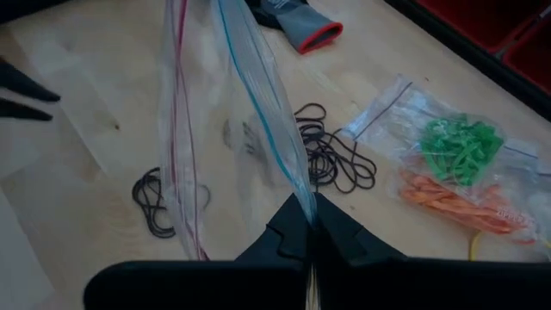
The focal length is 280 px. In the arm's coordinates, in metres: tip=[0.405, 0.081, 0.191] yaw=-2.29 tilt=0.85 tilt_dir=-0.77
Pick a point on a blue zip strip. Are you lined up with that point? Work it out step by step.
Blue zip strip: at (296, 191)
Where the gripper would land if lowered vertically: (277, 265)
Offset right in the image ≈ -0.005 m, after correcting for the viewing angle (in raw pixels, the point is right of the landing spot)
Offset up in the image ≈ 0.001 m
Image right, in the arm's axes = (cos(yaw), sin(yaw)) = (cos(-2.29), sin(-2.29)) = (-0.659, -0.752)
Image up, in the arm's axes = (-sin(yaw), cos(yaw)) = (0.752, -0.659)
Move = offset right * image right + offset up * image up = -0.005 * (-0.659, -0.752) + 0.001 * (0.752, -0.659) = (0.004, 0.003) m
Target = tip + move = (0.405, 0.081) + (0.004, 0.003) = (0.409, 0.084) m
Length of the move = sqrt(0.004^2 + 0.003^2) = 0.005 m
Lined up (within 0.02 m)? 0.005 < 0.02, so yes
